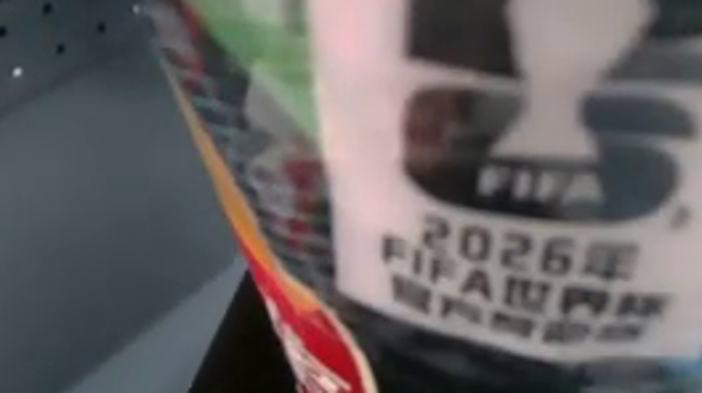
Q1. The spot at (94, 272) and the spot at (158, 240): distance (mm)? Leave out the unit.
A1. 29

Q2. So how far is the spot at (113, 277) from the spot at (97, 96) (mm)? Leave out the unit.
A2. 118

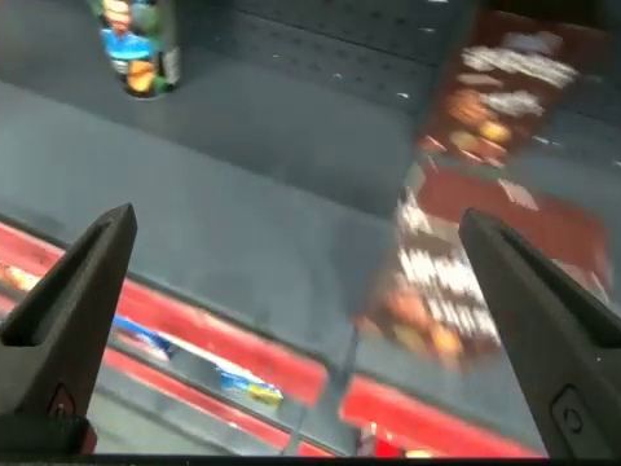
Q3. The shelf at (221, 181) and the standing can at (139, 47): distance (mm)? Leave out the unit.
A3. 150

Q4. So how far is the spot at (563, 341) from the spot at (462, 113) (mm)? Leave out the unit.
A4. 376

